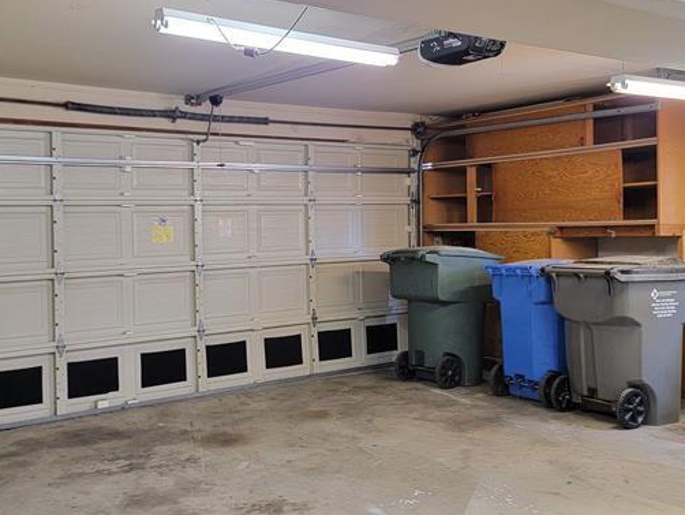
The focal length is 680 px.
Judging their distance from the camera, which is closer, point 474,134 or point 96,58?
point 96,58

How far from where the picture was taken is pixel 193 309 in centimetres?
590

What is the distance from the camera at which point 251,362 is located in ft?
20.6

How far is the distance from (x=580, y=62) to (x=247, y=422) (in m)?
3.60

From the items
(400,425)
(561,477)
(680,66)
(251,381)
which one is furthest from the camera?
(251,381)

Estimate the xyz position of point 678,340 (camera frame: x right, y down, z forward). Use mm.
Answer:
(2407, 589, 5180)

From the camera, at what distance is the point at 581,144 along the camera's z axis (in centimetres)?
624

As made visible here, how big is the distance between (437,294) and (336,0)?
13.8 ft

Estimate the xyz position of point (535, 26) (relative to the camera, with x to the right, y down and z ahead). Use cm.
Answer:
(72, -87, 259)

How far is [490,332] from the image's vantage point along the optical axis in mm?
6899

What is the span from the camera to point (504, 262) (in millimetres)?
6657

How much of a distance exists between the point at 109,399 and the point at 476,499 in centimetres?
310

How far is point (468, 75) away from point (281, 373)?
3.18m

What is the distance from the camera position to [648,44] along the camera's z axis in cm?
293

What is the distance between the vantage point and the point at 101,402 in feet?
17.7

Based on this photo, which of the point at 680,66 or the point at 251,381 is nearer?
the point at 680,66

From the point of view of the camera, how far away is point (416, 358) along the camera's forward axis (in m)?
6.49

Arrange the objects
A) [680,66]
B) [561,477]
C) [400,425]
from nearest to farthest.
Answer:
[680,66], [561,477], [400,425]

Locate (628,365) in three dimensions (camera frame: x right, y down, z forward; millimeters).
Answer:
(1993, 748, 5027)

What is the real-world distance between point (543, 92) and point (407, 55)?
2.19 meters

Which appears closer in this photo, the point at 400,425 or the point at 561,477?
the point at 561,477

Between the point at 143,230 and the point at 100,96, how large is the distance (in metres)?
1.17

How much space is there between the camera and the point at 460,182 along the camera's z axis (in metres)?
7.79
